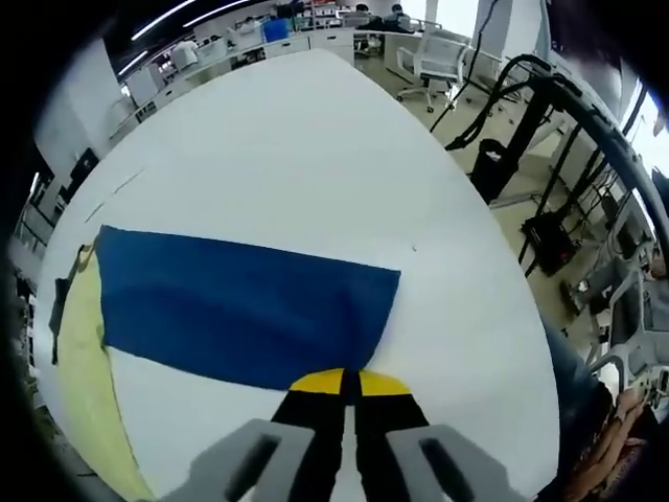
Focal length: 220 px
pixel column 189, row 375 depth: 0.12 metres.
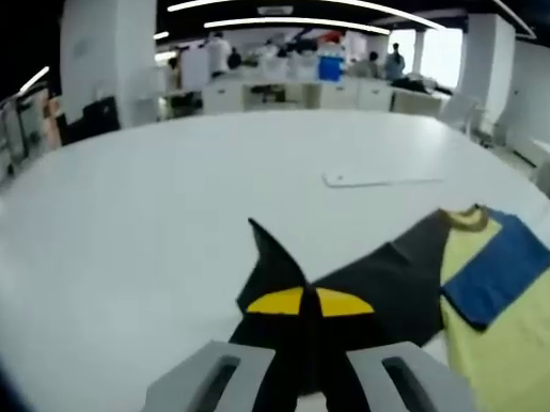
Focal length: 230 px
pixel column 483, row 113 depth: 2.14 metres.
